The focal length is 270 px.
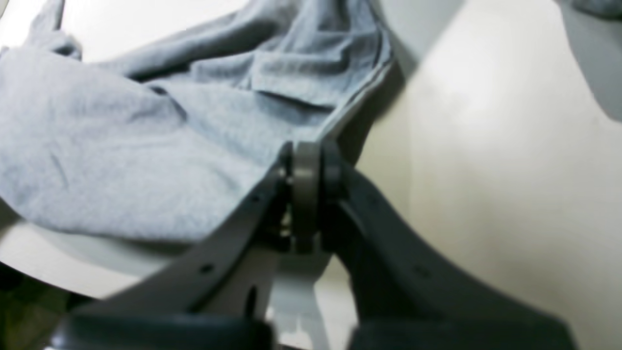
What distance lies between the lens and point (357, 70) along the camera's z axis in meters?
0.21

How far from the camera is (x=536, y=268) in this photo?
0.596 feet

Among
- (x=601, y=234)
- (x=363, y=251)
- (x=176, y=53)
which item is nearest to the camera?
(x=363, y=251)

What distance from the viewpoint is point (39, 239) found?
31.9 cm

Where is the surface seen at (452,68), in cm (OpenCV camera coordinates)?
(11.7, -8.7, 22.0)

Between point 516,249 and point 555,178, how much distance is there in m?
0.06

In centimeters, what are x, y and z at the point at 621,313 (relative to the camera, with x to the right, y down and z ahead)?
(19.9, 8.9, 16.5)

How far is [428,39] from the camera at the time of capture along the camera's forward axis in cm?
23.0

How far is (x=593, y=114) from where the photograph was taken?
0.19m

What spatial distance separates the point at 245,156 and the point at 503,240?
203 mm

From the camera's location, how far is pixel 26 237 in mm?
327

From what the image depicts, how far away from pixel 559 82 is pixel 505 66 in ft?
0.12

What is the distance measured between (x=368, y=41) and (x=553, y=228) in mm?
188

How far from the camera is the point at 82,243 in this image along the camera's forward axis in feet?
0.96

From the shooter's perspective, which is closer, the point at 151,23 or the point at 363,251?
the point at 363,251

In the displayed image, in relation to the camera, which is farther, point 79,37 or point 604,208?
point 79,37

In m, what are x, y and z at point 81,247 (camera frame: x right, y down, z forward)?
(-0.252, 0.080, 0.294)

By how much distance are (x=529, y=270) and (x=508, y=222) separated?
0.03 meters

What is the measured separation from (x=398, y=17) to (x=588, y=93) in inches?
6.14

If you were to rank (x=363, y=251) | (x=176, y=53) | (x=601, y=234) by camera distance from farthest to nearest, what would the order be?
(x=176, y=53) → (x=601, y=234) → (x=363, y=251)

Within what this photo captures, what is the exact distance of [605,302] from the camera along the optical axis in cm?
16.8

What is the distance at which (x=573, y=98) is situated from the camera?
0.19 metres
